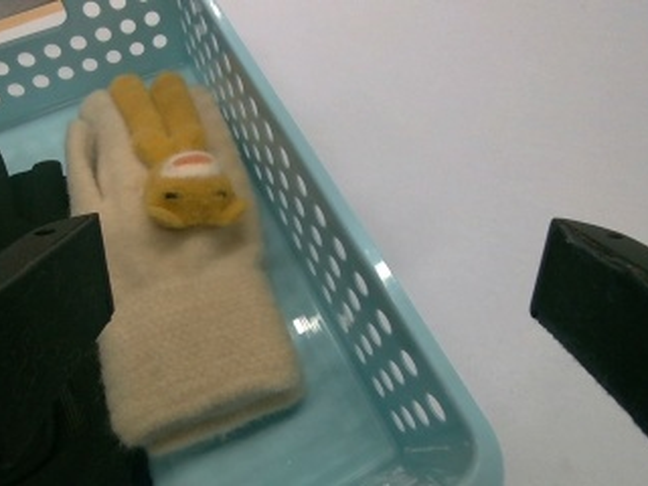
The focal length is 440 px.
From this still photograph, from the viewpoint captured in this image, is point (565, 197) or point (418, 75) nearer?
point (565, 197)

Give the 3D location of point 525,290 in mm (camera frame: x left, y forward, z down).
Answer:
(-103, 233, 24)

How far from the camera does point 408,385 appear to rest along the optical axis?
15.2cm

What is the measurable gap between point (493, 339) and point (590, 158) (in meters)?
0.13

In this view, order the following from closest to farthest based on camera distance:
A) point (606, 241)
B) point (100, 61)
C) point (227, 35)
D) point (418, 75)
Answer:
point (606, 241)
point (227, 35)
point (100, 61)
point (418, 75)

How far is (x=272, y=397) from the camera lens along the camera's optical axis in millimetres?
176

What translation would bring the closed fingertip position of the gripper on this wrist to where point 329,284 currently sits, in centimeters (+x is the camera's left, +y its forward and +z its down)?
(0.0, 7.9, 1.6)

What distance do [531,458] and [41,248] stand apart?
0.21 metres

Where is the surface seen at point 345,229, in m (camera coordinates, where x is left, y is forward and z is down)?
(-0.007, 0.149, -0.004)

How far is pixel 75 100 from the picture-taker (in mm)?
266

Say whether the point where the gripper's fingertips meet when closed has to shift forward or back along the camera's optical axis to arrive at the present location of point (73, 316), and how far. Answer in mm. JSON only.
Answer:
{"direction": "back", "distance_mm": 35}

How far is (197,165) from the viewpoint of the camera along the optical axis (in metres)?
0.18

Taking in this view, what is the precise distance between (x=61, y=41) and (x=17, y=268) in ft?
0.76

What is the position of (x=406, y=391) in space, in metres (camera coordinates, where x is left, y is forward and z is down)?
(-0.029, 0.157, 0.053)

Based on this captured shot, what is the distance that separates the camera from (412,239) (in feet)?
0.79

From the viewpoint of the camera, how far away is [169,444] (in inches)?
6.45

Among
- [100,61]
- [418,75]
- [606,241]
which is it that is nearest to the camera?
[606,241]

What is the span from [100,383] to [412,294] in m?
0.15

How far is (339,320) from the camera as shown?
0.20 meters

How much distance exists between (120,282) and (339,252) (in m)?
0.09

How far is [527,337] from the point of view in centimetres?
22.1

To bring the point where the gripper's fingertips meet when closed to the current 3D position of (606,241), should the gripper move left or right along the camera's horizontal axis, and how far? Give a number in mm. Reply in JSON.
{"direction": "right", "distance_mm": 47}

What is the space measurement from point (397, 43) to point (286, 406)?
25.1cm

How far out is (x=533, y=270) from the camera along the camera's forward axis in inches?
9.36

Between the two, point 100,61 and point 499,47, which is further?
point 499,47

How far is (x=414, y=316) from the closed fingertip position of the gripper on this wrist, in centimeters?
4.1

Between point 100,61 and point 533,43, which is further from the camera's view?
point 533,43
